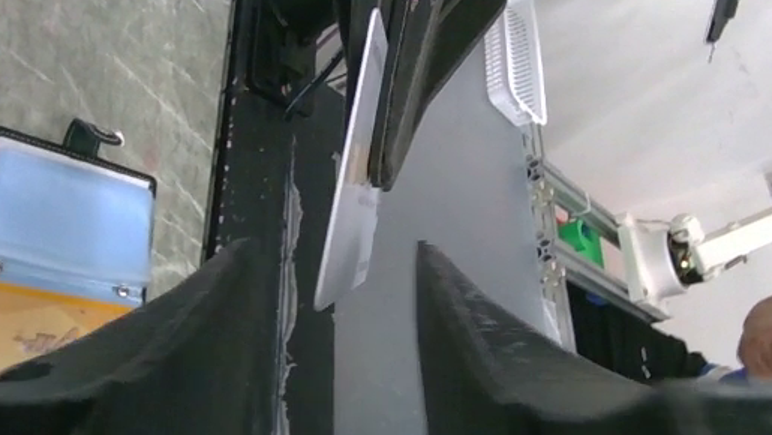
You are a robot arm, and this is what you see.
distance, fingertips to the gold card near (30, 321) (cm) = 25
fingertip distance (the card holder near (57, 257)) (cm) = 26
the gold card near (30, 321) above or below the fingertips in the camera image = below
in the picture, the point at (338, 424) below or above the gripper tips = below
